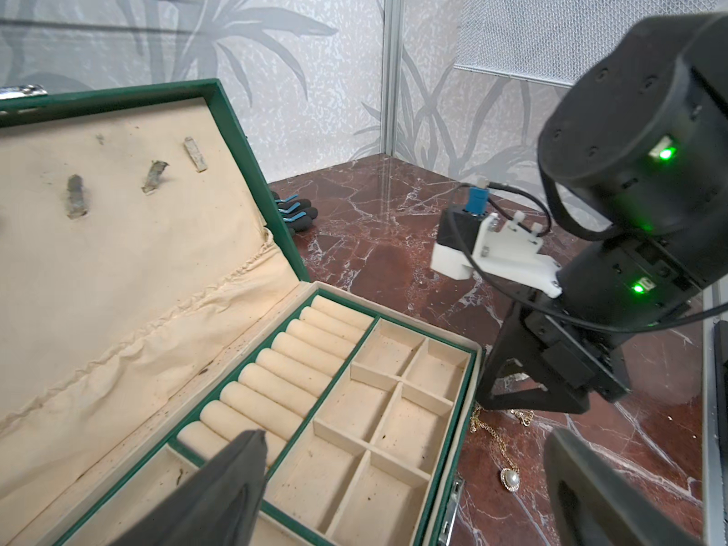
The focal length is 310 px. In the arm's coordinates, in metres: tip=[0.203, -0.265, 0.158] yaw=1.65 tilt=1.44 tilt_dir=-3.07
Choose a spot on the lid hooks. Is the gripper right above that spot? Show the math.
Lid hooks: at (76, 197)
Going straight down, the gripper lands: below the image
Gap right in the image: about -0.204 m
Gap up in the image: about 0.130 m
Image right, in the arm's axes = (cos(yaw), sin(yaw)) = (cos(1.65), sin(1.65)) = (-0.079, 0.997)
Image up, in the arm's axes = (-sin(yaw), cos(yaw)) = (-0.997, -0.079)
Move = gap right * image right + gap up * image up = -0.204 * (-0.079, 0.997) + 0.130 * (-0.997, -0.079) = (-0.113, -0.214) m
Target = tip + move = (0.203, -0.265) + (-0.113, -0.214) = (0.090, -0.479) m
Length of the move = sqrt((-0.113)^2 + (-0.214)^2) = 0.242 m
Lined up (within 0.02 m)? 0.242 >= 0.02, so no
